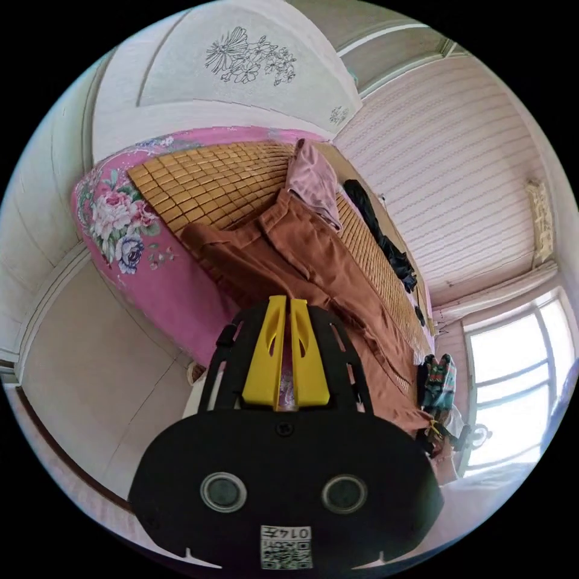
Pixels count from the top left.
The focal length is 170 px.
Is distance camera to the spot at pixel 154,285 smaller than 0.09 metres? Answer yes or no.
No.
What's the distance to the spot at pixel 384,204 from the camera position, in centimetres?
The depth is 154.3 centimetres.
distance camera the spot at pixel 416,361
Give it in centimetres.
That's 85.5 centimetres.
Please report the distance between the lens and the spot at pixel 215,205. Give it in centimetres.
Around 30.9 centimetres.
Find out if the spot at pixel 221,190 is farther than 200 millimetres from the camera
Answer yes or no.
Yes.
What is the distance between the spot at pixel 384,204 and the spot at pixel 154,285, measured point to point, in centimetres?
Straight line: 207.1 centimetres.
